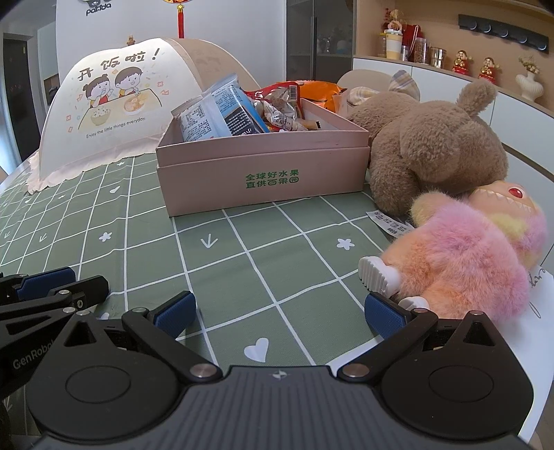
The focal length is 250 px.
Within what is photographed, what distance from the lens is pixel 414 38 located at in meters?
0.921

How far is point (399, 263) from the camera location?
0.149 m

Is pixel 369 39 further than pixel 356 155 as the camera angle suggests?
Yes

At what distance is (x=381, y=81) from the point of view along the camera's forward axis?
1.012 metres

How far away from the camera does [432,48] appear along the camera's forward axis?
864mm

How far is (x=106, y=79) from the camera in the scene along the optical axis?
0.345 m

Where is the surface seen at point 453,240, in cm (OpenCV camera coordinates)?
(10.7, 0.4, 13.2)

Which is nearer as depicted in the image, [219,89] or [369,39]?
[219,89]

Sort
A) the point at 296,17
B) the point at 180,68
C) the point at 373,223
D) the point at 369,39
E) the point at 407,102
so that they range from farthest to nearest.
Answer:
the point at 296,17
the point at 369,39
the point at 180,68
the point at 407,102
the point at 373,223

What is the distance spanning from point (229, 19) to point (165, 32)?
49.6 centimetres

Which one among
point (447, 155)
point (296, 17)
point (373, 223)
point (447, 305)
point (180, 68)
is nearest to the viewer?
point (447, 305)

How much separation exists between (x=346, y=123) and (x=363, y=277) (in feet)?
0.593

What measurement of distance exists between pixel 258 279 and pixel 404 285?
9.5 cm

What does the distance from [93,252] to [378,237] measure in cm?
25.2

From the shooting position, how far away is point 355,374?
0.177 ft

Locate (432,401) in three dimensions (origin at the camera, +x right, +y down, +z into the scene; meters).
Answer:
(0.033, 0.036, 0.040)

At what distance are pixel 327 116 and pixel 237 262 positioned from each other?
22.8 centimetres

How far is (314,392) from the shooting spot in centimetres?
4.9

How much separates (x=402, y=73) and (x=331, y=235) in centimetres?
27.4

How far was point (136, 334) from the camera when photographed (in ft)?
0.217

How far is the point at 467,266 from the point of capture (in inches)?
4.69

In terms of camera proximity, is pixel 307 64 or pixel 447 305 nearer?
pixel 447 305

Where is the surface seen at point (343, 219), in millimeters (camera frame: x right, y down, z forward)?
(58, -12, 225)
